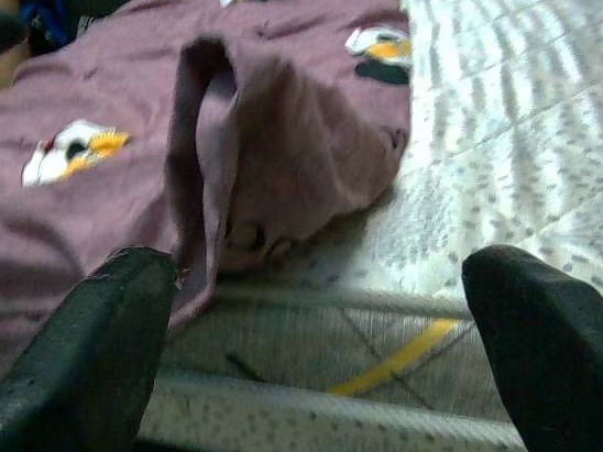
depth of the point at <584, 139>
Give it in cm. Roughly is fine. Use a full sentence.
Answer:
Relative to the camera, the point at <584, 139> sits at a depth of 37 cm.
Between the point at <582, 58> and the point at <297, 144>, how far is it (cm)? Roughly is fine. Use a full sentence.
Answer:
A straight line from the point at <297, 144> to the point at <582, 58> would be 43 cm long.
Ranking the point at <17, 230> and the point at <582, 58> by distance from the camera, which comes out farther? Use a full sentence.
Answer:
Of the point at <17, 230> and the point at <582, 58>, the camera is farther from the point at <582, 58>.
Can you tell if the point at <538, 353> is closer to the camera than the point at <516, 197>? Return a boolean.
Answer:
true
